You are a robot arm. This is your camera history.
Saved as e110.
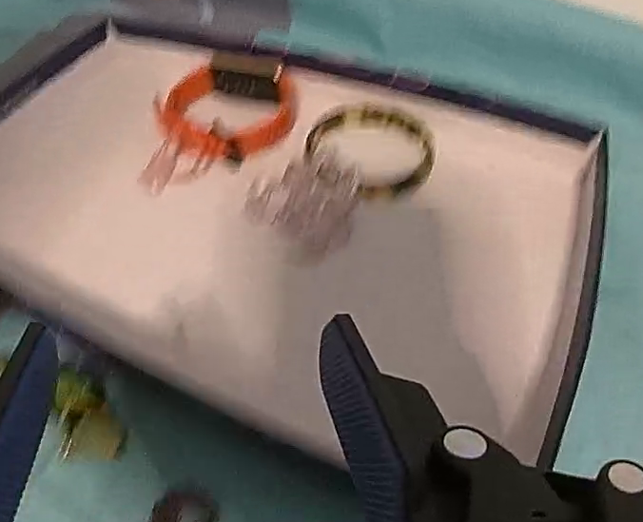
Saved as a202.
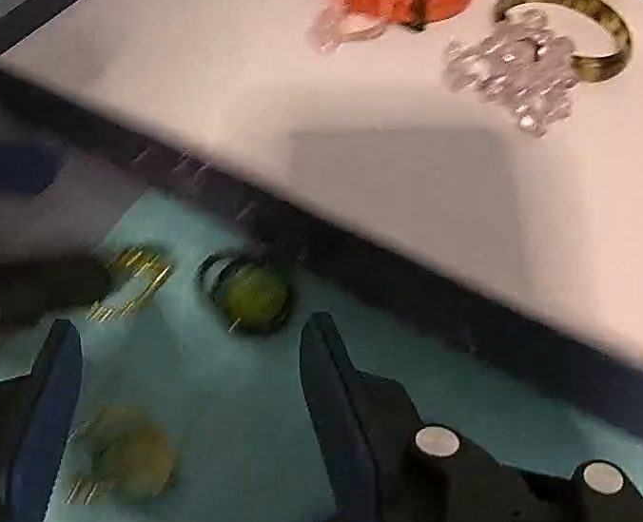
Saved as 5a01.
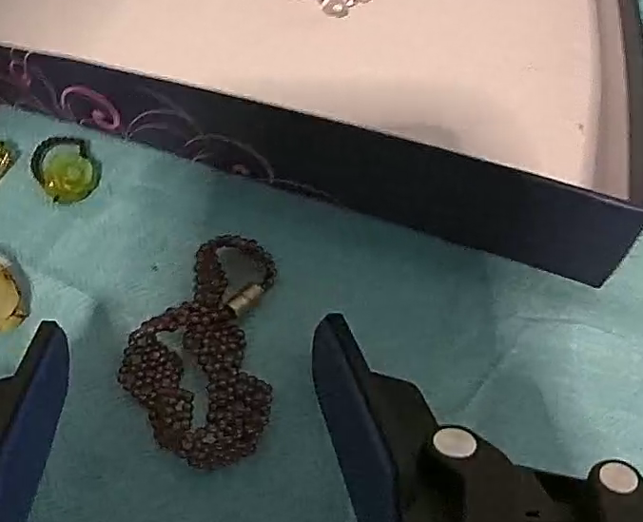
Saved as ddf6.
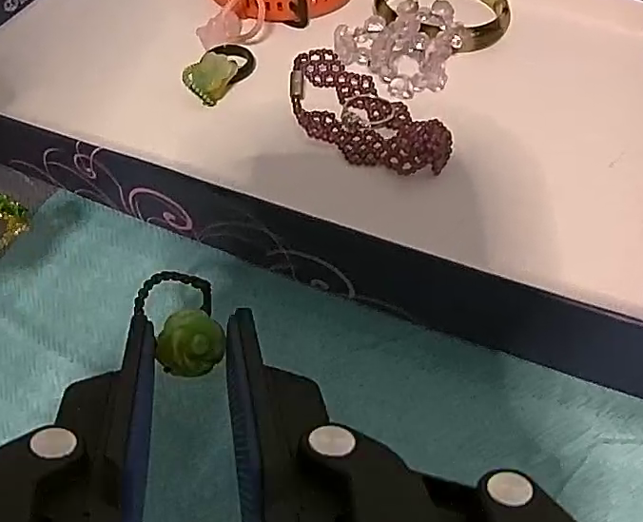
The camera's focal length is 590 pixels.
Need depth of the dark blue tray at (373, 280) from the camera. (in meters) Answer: 0.148 m.
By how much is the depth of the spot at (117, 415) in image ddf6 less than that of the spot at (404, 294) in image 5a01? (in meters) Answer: 0.058 m.
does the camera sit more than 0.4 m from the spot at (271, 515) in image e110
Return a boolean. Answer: False
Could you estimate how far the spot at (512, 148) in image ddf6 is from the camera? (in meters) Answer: 0.192 m.
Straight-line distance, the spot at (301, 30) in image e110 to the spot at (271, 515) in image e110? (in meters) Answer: 0.314 m.
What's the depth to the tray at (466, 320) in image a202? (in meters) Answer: 0.134 m.
